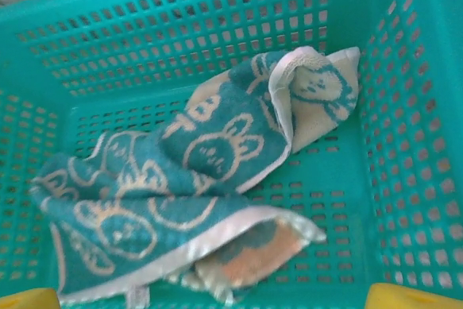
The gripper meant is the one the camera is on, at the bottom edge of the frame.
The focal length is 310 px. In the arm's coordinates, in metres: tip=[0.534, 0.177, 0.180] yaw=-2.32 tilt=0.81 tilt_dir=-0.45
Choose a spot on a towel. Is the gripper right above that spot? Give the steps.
Towel: at (137, 211)
Going straight down, the gripper lands at: (273, 292)
Gap right in the image: about -0.087 m
Gap up in the image: about 0.057 m
Image right, in the arm's axes = (cos(yaw), sin(yaw)) = (cos(-2.32), sin(-2.32)) = (-0.681, -0.732)
Image up, in the arm's axes = (-sin(yaw), cos(yaw)) = (0.732, -0.681)
Move = gap right * image right + gap up * image up = -0.087 * (-0.681, -0.732) + 0.057 * (0.732, -0.681) = (0.101, 0.025) m
Goal = tip + move = (0.534, 0.177) + (0.101, 0.025) = (0.635, 0.202) m
Distance to move = sqrt(0.101^2 + 0.025^2) = 0.104 m
Lined up (within 0.02 m)? 0.104 >= 0.02, so no
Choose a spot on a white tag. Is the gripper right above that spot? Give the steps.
White tag: at (137, 296)
Going straight down, the gripper lands at: (273, 292)
Gap right in the image: about -0.100 m
Gap up in the image: about -0.001 m
Image right, in the arm's axes = (cos(yaw), sin(yaw)) = (cos(-2.32), sin(-2.32)) = (-0.681, -0.732)
Image up, in the arm's axes = (-sin(yaw), cos(yaw)) = (0.732, -0.681)
Move = gap right * image right + gap up * image up = -0.100 * (-0.681, -0.732) + (-0.001) * (0.732, -0.681) = (0.067, 0.074) m
Goal = tip + move = (0.534, 0.177) + (0.067, 0.074) = (0.601, 0.251) m
Distance to move = sqrt(0.067^2 + 0.074^2) = 0.100 m
Lined up (within 0.02 m)? 0.100 >= 0.02, so no
